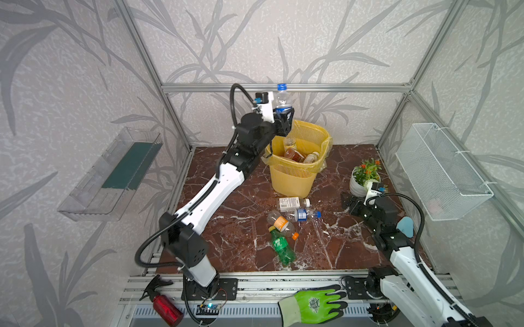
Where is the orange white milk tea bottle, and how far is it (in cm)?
(311, 158), 93.1 cm
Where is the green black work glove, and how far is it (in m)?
(311, 306), 0.705 m
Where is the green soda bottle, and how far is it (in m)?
(287, 257), 0.773 m
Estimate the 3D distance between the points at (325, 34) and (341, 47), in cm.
9.3
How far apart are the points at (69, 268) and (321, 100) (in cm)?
113.3
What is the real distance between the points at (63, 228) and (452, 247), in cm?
128.1
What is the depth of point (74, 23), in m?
0.57
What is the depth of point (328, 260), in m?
0.82
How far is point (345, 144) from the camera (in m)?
1.25
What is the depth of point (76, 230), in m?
0.58
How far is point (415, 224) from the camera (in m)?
0.96
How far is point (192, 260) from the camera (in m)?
0.46
